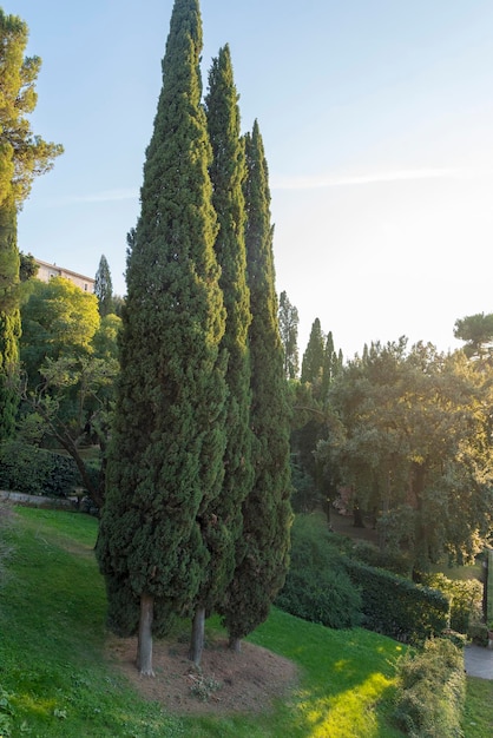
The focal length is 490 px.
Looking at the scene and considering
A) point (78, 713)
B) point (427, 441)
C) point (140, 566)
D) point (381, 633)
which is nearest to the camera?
point (78, 713)

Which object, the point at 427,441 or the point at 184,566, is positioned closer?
the point at 184,566

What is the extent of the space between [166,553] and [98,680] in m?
1.93

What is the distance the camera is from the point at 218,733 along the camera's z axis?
6965 millimetres

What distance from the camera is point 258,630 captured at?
12.1m

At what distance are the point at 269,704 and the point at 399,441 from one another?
1244cm

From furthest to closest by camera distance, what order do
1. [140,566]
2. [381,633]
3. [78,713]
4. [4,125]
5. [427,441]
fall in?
[427,441], [381,633], [4,125], [140,566], [78,713]

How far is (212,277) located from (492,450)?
16.4m

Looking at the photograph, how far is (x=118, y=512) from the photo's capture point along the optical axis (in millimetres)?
8023

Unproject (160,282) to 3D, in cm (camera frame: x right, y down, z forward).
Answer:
(-141, -143, 813)

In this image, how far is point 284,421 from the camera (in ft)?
34.8

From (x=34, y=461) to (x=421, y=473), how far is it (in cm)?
1506

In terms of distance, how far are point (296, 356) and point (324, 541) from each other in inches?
1827

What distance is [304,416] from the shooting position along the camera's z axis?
74.1ft

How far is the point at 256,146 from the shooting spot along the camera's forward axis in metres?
11.5

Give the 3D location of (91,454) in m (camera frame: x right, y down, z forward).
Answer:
(-8.97, 4.95, 28.53)

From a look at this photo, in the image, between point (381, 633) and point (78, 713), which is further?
point (381, 633)

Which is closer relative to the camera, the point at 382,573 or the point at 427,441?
the point at 382,573

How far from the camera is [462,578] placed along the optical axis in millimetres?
22703

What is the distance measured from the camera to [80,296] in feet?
98.8

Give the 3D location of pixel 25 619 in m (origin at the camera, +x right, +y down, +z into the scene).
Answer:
(-3.60, 4.08, 8.03)

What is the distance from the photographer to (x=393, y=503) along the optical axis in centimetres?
2189

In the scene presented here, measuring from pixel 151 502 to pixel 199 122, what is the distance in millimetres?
6792
